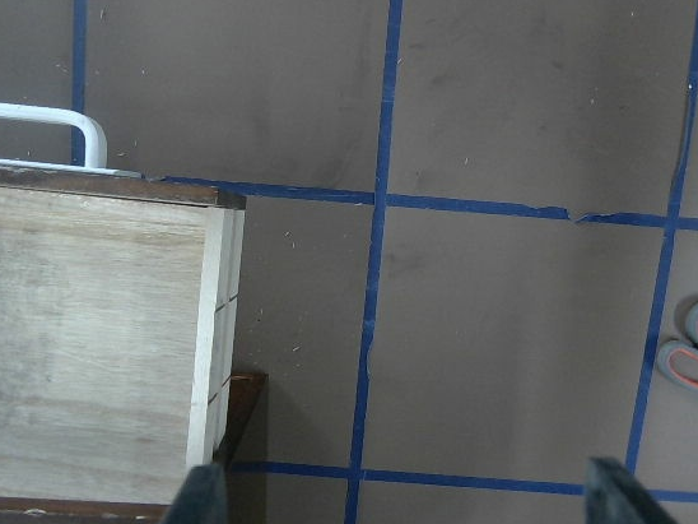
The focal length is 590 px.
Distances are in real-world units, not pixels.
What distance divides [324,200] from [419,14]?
6.35 inches

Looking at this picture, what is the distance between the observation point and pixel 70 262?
0.367 m

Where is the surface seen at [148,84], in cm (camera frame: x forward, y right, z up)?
(46.6, -15.7, 13.9)

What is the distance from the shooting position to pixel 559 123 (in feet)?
1.531

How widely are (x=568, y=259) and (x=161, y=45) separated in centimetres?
36.7

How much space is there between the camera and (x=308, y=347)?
497 millimetres

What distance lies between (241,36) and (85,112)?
137 mm

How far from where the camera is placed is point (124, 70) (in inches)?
18.30

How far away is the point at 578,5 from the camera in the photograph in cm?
45.3

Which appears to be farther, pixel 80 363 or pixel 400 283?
pixel 400 283

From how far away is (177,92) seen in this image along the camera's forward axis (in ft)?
1.531

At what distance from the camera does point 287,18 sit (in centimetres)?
45.7

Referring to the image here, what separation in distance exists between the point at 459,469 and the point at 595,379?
14.0 cm

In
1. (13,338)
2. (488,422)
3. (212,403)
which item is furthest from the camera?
(488,422)

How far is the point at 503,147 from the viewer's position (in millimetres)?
470

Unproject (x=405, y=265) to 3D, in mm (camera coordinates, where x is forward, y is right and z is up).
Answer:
(486, 47, -3)

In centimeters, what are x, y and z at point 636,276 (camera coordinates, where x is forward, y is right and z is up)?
(48.5, 23.7, -1.2)

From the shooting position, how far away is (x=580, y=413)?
504 millimetres

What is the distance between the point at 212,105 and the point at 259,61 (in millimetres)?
50

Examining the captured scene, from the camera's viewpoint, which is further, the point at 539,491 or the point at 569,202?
the point at 539,491

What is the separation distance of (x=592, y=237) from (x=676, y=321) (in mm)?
103

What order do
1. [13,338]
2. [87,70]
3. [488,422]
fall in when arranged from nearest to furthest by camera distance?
1. [13,338]
2. [87,70]
3. [488,422]

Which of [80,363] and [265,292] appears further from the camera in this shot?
[265,292]
